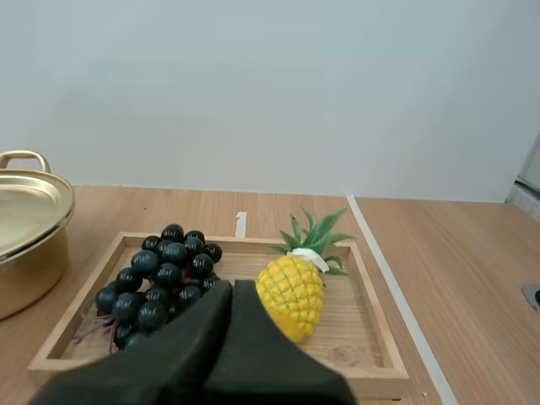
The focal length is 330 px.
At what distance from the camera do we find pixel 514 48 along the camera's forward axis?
0.409 metres

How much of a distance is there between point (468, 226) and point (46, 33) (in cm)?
60.0

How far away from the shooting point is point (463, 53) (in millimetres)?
409

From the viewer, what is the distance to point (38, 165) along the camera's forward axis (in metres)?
0.472

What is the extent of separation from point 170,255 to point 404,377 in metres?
0.201

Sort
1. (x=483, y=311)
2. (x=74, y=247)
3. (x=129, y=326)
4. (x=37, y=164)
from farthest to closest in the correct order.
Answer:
(x=37, y=164) → (x=74, y=247) → (x=483, y=311) → (x=129, y=326)

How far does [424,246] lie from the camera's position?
0.411 meters

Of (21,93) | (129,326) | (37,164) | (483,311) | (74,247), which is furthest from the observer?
(37,164)

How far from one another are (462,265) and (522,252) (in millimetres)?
103

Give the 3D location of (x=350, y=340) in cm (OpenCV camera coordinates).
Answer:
(6.6, 11.3, 27.3)

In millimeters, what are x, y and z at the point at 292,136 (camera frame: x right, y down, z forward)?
(29, -98, 461)

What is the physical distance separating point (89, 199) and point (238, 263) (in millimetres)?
256

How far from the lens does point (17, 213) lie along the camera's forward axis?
0.946 feet

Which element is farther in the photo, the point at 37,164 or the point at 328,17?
the point at 37,164

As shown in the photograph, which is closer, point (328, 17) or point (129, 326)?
point (129, 326)

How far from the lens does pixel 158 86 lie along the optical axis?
41.9 centimetres

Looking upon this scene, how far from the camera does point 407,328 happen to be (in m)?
0.296

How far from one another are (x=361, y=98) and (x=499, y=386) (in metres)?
0.343

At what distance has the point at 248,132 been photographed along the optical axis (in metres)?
0.456

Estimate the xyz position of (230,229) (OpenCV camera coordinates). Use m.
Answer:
(-0.052, 0.030, 0.414)

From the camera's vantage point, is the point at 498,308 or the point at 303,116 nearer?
the point at 498,308

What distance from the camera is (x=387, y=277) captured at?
0.356 metres

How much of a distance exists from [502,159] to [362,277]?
1.127ft
